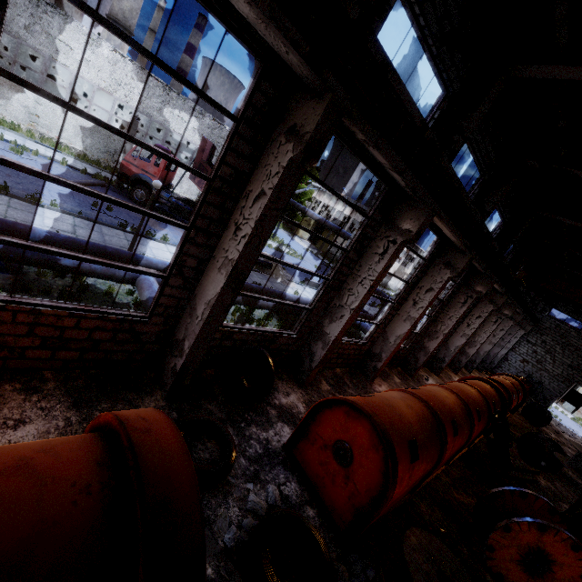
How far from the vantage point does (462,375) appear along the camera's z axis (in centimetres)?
2342

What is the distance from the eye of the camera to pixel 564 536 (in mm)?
6059

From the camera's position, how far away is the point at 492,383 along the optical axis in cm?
1398

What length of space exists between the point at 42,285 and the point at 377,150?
9107 mm

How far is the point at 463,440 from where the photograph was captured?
8.73m

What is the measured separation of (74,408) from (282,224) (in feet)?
185

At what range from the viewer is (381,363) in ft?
40.7

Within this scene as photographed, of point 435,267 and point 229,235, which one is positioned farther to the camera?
point 435,267

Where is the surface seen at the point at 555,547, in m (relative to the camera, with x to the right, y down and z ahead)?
(5.58, 5.43, 6.15)

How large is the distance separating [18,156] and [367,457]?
841 inches

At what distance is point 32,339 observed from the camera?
193 inches

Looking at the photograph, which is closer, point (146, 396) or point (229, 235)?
point (229, 235)

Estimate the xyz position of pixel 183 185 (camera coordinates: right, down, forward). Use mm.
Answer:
(-10224, -9965, 27609)

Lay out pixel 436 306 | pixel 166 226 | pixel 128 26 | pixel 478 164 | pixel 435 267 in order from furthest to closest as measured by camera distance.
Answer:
pixel 128 26 → pixel 166 226 → pixel 436 306 → pixel 435 267 → pixel 478 164

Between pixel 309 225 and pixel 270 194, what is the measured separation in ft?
167

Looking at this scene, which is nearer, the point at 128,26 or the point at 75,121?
the point at 75,121

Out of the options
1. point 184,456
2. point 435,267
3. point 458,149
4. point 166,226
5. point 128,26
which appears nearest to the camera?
point 184,456

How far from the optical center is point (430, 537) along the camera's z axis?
5.67 meters

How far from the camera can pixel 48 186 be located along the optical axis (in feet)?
46.0

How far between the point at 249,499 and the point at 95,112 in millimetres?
34391

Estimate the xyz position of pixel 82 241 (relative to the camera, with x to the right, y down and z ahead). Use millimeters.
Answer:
(-6023, -1430, 8398)

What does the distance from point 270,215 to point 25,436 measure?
515 centimetres

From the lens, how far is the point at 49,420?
471 centimetres
